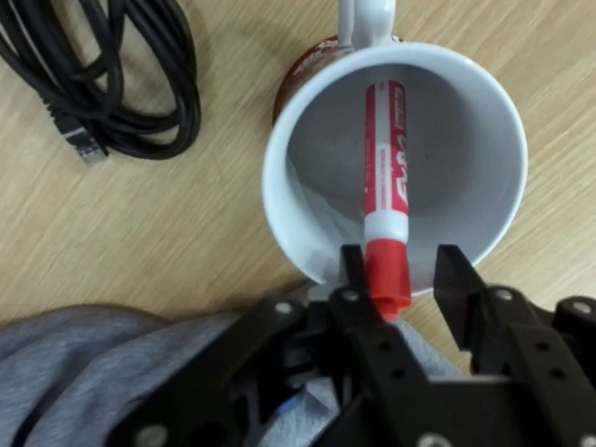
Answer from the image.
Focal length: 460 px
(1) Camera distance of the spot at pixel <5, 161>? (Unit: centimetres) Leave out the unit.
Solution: 24.3
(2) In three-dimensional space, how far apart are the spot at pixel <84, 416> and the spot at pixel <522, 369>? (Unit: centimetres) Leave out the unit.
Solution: 23.6
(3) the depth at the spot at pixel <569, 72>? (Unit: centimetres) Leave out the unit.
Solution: 22.8
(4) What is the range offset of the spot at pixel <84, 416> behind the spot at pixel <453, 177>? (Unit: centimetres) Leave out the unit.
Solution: 5.9
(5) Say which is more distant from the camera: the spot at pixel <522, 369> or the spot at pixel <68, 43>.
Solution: spot at pixel <68, 43>
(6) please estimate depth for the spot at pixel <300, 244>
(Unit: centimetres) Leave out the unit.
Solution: 16.5
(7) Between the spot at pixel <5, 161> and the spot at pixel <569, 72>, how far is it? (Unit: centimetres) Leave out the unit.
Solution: 29.4
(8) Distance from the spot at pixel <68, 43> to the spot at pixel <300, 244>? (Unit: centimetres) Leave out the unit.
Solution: 14.5
